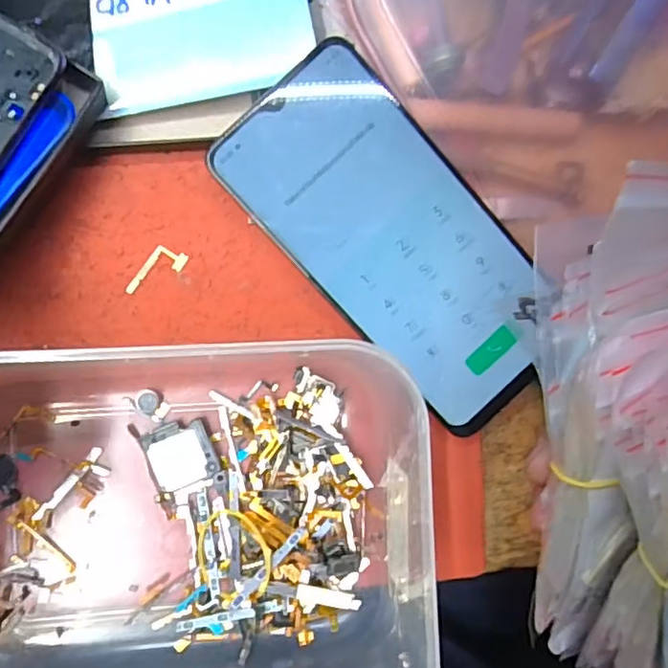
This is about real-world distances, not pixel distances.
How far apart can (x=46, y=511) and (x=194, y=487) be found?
0.057 meters

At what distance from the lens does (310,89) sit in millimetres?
217

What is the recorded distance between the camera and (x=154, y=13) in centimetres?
21.8

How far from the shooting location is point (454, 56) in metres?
0.238

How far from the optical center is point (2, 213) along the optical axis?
19.2 cm

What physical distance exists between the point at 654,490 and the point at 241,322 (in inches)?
6.14

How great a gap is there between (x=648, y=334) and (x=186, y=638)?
0.200m

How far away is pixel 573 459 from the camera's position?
0.584 ft

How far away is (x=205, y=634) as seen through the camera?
0.230 meters

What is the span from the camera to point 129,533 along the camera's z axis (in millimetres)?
230

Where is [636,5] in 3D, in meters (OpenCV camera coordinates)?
(0.117, -0.127, 0.224)

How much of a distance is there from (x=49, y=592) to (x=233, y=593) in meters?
0.071

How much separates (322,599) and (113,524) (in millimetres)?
88

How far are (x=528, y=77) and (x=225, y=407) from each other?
187 millimetres

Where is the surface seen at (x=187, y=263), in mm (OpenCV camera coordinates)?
(-59, -28, 236)

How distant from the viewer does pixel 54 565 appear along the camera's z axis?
227 mm

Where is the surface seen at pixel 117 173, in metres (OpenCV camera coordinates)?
(-0.086, -0.063, 0.231)

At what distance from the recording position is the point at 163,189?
0.234 m
